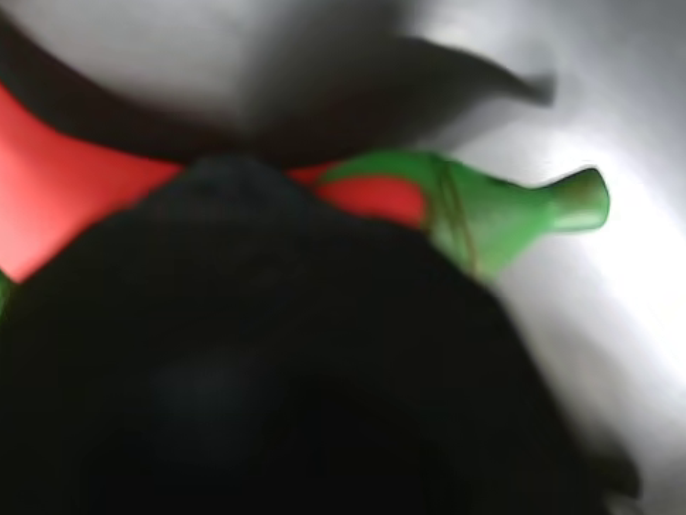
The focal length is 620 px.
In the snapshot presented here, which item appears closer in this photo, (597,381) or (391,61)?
(391,61)

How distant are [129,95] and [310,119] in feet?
0.126

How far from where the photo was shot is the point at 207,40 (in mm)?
108

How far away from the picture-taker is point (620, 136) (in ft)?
0.382

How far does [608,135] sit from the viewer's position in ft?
0.382

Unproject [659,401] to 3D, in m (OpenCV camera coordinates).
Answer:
(0.115, 0.050, 0.189)

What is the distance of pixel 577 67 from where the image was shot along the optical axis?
106mm

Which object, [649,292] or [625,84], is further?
[649,292]

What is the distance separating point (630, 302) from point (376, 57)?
3.87 inches

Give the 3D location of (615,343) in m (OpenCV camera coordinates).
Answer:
(0.082, 0.025, 0.167)

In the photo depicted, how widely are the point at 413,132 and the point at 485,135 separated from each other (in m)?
0.015

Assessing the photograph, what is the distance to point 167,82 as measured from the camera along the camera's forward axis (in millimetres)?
116

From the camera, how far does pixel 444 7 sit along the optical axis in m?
0.101

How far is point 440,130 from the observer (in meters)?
0.120

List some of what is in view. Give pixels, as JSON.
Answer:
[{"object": "chilli", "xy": [16, 161]}]

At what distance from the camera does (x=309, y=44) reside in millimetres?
108

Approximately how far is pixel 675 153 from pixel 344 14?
0.078 meters

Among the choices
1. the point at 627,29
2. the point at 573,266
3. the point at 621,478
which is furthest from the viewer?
the point at 621,478
